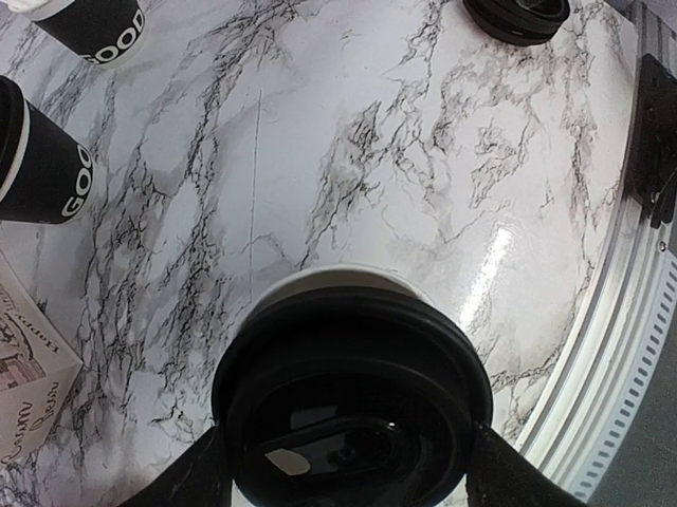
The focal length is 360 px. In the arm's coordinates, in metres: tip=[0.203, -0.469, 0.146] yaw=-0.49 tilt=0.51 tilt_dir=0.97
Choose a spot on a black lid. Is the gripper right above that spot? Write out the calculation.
Black lid: pixel (355, 392)
Spot straight below the gripper: (348, 446)
Offset right in the image ~ 0.002 m
Offset up in the image ~ 0.020 m
Image right, in the arm's axes = (cos(yaw), sin(yaw)) = (cos(-0.49), sin(-0.49)) = (0.882, -0.471)
Image up, in the arm's axes = (-sin(yaw), cos(yaw)) = (0.471, 0.882)
Move = offset right * image right + offset up * image up = 0.002 * (0.882, -0.471) + 0.020 * (0.471, 0.882) = (0.011, 0.017) m
Goal = tip + move = (0.203, -0.469) + (0.011, 0.017) = (0.214, -0.452) m
Length of the move = sqrt(0.011**2 + 0.017**2) = 0.02025 m
Lined up (within 0.02 m)? 0.02025 >= 0.02, so no
